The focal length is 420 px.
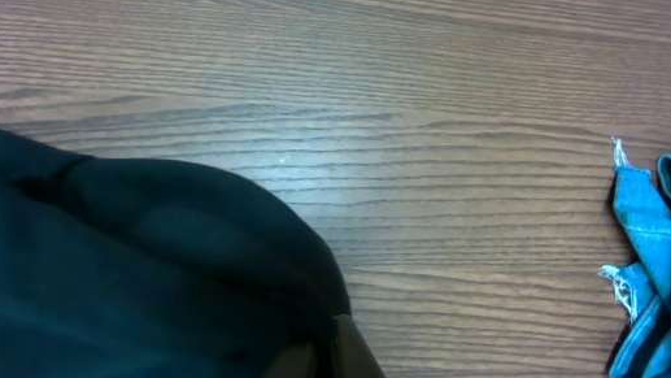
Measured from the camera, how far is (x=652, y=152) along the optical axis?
1.172ft

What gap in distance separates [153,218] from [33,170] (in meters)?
0.088

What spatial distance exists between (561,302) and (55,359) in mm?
360

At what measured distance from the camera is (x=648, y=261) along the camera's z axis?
1.055ft

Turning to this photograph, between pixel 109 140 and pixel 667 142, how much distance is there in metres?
0.450

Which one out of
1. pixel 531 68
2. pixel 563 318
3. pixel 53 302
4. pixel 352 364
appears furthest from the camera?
pixel 531 68

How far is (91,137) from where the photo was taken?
300mm

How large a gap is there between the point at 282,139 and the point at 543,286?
0.758 feet

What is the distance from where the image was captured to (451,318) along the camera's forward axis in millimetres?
318

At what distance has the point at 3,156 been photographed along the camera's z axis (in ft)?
0.898

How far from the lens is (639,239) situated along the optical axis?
0.322m

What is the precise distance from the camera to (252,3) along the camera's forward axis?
12.93 inches

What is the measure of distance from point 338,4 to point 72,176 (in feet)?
0.776

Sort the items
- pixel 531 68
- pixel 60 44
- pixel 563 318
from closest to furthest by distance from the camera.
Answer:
1. pixel 60 44
2. pixel 563 318
3. pixel 531 68

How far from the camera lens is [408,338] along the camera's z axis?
312 mm

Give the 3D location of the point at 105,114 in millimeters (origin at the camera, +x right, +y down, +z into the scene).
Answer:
(-169, -54, 303)

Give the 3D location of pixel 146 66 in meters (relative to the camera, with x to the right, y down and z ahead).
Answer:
(-0.143, -0.092, 0.311)

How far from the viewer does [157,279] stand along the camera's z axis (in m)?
0.274

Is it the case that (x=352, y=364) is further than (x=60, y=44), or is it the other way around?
(x=60, y=44)

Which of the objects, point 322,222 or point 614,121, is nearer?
point 322,222

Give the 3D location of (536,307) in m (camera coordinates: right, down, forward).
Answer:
(0.154, 0.091, 0.327)

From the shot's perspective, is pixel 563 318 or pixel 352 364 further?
pixel 563 318

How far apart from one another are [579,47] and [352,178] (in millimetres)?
229
